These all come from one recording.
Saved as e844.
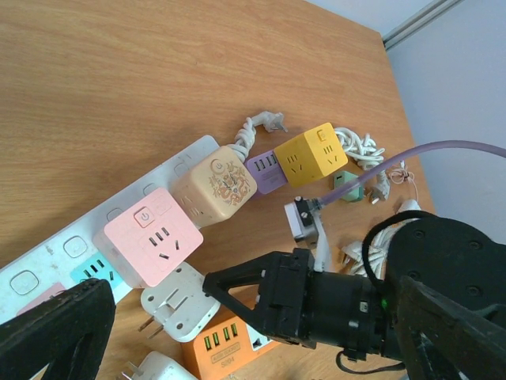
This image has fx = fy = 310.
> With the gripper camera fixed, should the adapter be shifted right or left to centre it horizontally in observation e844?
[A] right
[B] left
[A]
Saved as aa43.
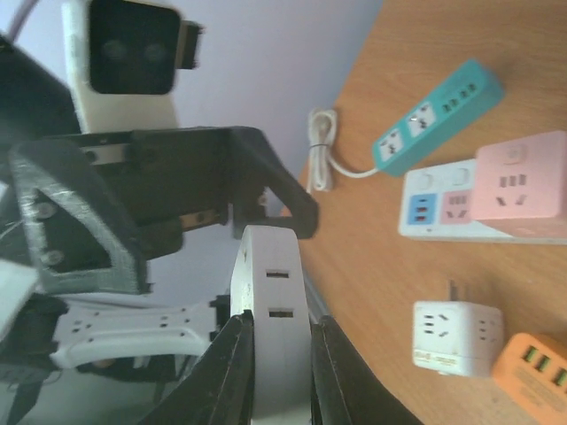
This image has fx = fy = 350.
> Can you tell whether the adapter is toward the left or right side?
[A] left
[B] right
[B]
